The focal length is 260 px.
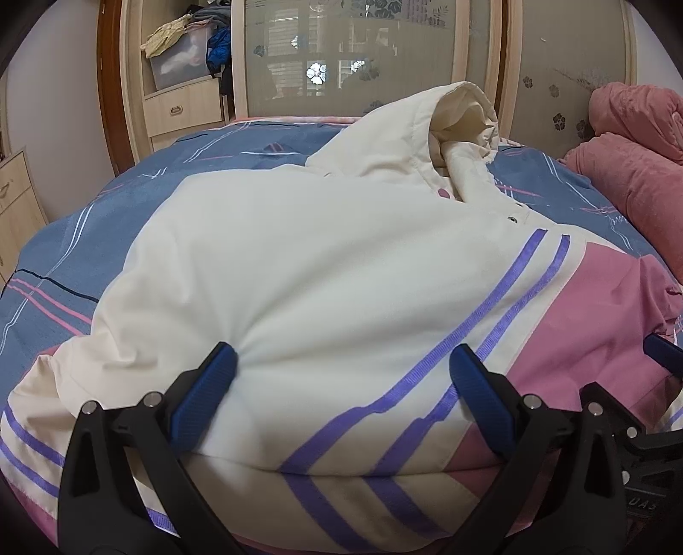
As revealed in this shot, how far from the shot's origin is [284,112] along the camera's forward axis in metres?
0.80

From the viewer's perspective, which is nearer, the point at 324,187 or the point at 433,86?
the point at 324,187

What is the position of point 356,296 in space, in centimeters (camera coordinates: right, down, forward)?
(0.6, 1.0, 11.2)

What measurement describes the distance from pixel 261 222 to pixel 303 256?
1.28 inches

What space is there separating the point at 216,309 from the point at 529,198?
482 millimetres

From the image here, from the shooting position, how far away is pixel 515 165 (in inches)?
19.86

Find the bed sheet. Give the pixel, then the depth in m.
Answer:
[128, 205], 0.240 m

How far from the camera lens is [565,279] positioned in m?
0.12

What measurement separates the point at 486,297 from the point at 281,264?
0.325 ft

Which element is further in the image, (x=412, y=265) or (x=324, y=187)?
(x=324, y=187)

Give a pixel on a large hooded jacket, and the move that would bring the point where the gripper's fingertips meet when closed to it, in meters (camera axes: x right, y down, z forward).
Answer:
(307, 265), offset (-0.015, -0.038, -0.012)

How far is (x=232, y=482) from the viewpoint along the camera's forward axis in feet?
0.22

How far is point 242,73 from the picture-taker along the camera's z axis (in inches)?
26.89

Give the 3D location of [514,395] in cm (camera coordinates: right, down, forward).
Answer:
(5.8, 4.1, 6.7)

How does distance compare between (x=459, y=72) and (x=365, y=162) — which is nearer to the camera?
(x=365, y=162)

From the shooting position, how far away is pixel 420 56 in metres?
0.63

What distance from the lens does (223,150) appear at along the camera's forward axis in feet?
1.44

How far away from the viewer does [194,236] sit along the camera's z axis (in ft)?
0.42

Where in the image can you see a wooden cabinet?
(17, 201)

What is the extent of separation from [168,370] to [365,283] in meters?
0.10
